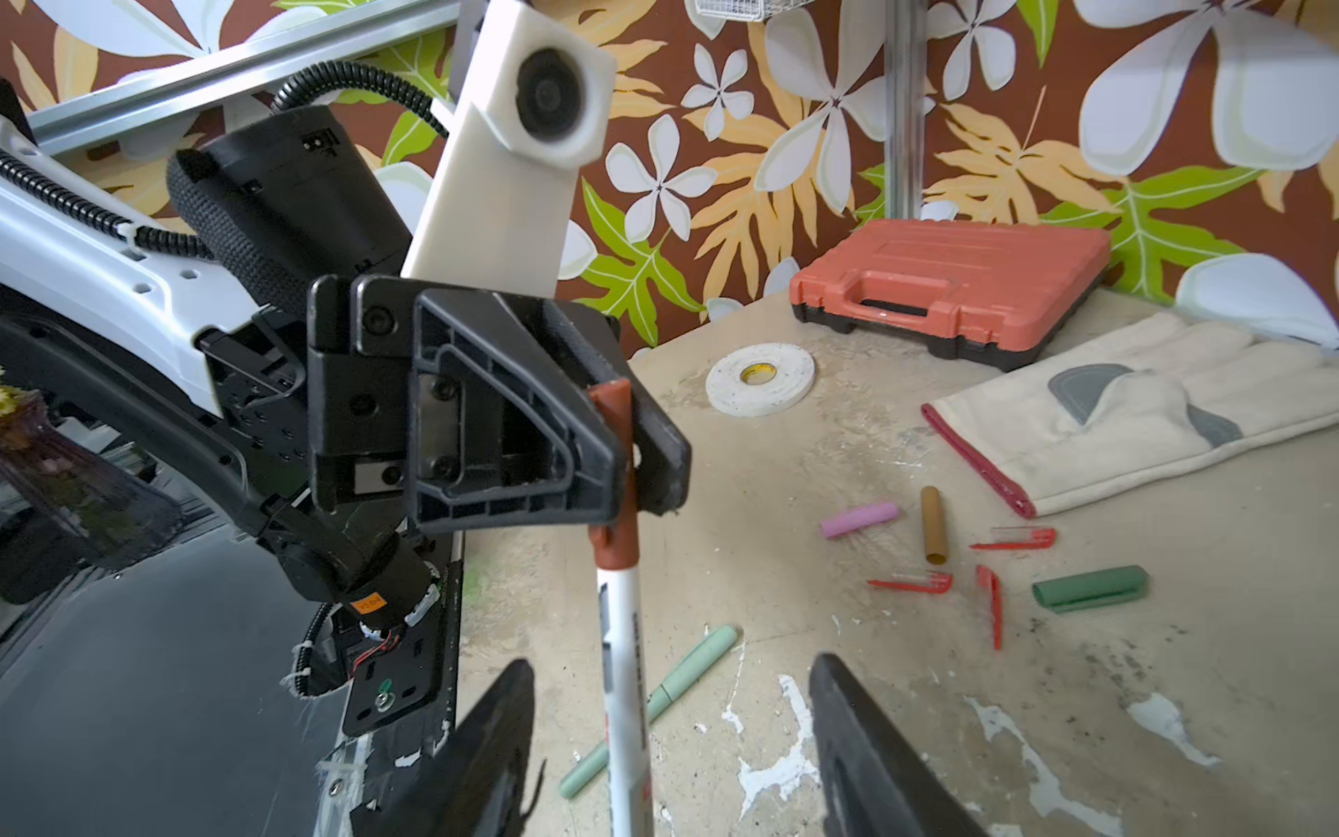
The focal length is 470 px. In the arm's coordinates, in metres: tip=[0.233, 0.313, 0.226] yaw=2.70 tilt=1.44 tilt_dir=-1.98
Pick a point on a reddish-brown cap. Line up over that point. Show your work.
Reddish-brown cap: at (615, 552)
Going straight down, the gripper lands: below the picture
Error right in the picture ≈ -0.008 m
Error up in the picture ≈ 0.020 m
Picture right, in the arm's axes = (cos(yaw), sin(yaw)) = (cos(2.70), sin(2.70)) = (-0.904, 0.427)
Picture up, in the arm's axes = (-sin(yaw), cos(yaw)) = (-0.427, -0.904)
Move = error right · picture right + error up · picture up = -0.008 · (-0.904, 0.427) + 0.020 · (-0.427, -0.904) = (-0.001, -0.021) m
Target = tip + move = (0.233, 0.313) + (-0.001, -0.021) = (0.232, 0.292) m
Length of the move = √((-0.001)² + (-0.021)²) = 0.021 m
Lined up to begin with (within 0.02 m)? 0.021 ≥ 0.02, so no
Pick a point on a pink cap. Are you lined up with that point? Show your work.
Pink cap: at (859, 521)
Going straight down, the gripper lands: below the picture
Error right in the picture ≈ 0.095 m
Error up in the picture ≈ 0.201 m
Picture right, in the arm's axes = (cos(yaw), sin(yaw)) = (cos(2.70), sin(2.70)) = (-0.904, 0.427)
Picture up, in the arm's axes = (-sin(yaw), cos(yaw)) = (-0.427, -0.904)
Move = error right · picture right + error up · picture up = 0.095 · (-0.904, 0.427) + 0.201 · (-0.427, -0.904) = (-0.172, -0.141) m
Target = tip + move = (0.233, 0.313) + (-0.172, -0.141) = (0.061, 0.172) m
Length of the move = √((-0.172)² + (-0.141)²) = 0.222 m
Lined up (within 0.02 m)? 0.222 ≥ 0.02, so no
